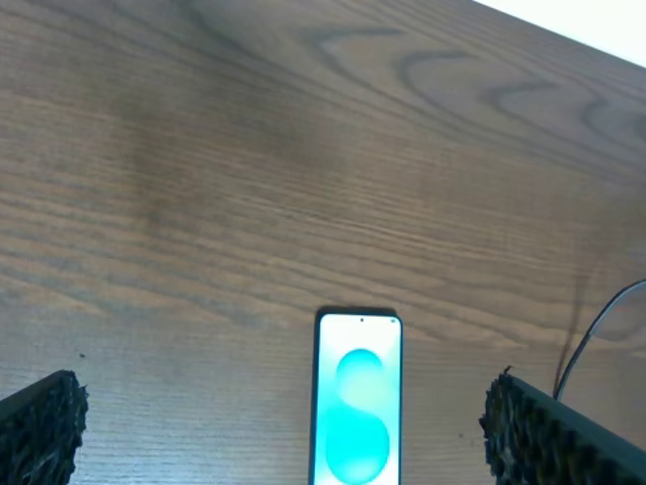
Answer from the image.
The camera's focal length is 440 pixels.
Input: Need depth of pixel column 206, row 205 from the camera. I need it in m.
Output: about 0.327 meters
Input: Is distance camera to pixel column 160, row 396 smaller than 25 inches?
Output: yes
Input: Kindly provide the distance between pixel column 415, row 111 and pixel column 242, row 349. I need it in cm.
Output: about 27.0 centimeters
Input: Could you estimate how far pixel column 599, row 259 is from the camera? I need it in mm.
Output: about 495 millimeters
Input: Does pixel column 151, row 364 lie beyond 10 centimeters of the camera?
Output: yes
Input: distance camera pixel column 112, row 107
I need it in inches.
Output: about 12.1 inches
